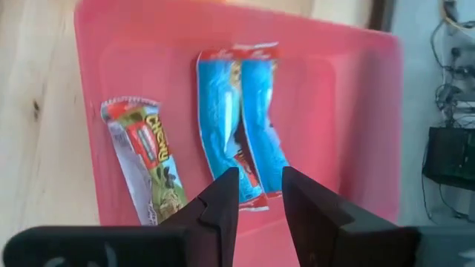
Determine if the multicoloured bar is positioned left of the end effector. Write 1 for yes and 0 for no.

1

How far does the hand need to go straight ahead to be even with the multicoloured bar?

1.8 in

